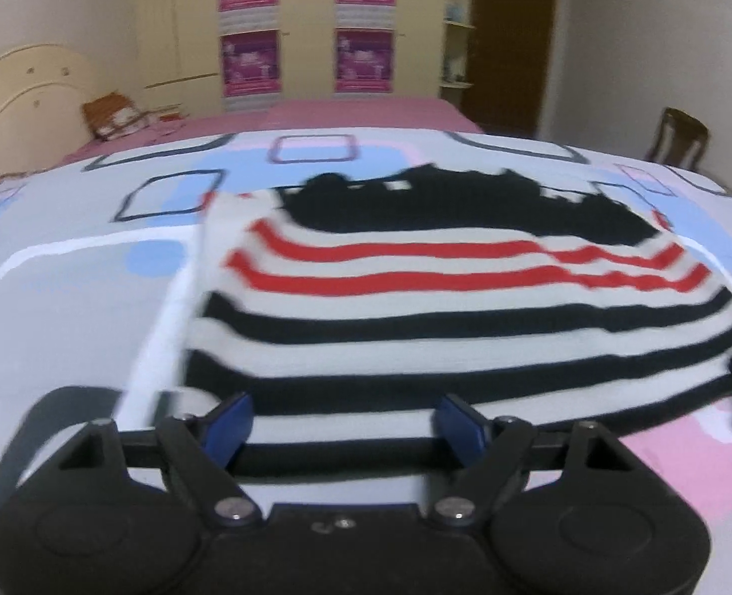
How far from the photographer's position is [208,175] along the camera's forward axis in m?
0.372

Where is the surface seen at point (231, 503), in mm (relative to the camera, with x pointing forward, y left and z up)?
(58, 24, -38)

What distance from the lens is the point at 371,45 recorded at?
80.71 inches

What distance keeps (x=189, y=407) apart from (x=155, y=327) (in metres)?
0.075

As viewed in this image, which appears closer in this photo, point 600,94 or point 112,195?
point 112,195

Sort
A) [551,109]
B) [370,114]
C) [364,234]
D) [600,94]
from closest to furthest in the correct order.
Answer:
[364,234], [370,114], [600,94], [551,109]

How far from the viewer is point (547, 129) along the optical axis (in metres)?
2.966

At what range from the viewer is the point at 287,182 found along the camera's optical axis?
355mm

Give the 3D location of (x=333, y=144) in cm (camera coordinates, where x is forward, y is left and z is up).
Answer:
(45.4, 4.0, 19.8)

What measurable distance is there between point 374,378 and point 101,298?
196 mm

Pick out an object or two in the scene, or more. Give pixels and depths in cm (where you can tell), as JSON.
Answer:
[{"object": "cream headboard", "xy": [9, 108]}, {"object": "wooden chair", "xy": [681, 135]}, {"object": "pink bed", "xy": [305, 113], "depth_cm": 154.2}, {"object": "patterned bedsheet", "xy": [69, 293], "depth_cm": 21.5}]

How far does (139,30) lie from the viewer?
1.620m

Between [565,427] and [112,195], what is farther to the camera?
[112,195]

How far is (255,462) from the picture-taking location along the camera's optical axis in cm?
13.5

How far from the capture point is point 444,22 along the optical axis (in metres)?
1.978

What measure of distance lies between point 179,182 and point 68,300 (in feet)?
0.648

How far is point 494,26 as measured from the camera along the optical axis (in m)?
2.316

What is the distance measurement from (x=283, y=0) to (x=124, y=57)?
1.034m
